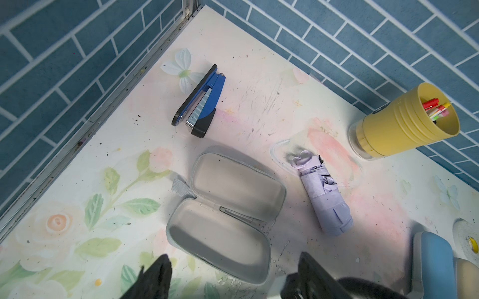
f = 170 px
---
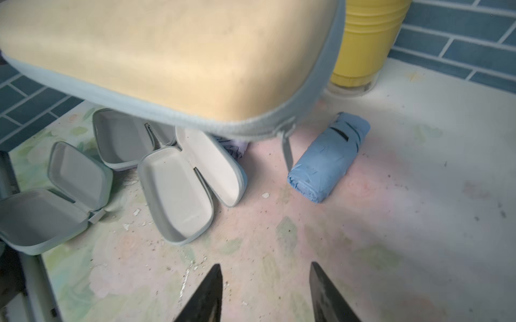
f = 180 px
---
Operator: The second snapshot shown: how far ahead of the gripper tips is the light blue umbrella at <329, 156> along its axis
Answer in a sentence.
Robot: For the fingertips to be even with the light blue umbrella at <329, 156>, the arm must advance 18.3 centimetres.
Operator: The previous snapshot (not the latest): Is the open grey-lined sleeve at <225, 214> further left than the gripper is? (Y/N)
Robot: Y.
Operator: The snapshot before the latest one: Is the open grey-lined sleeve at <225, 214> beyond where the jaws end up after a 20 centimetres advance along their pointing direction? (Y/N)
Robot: N.
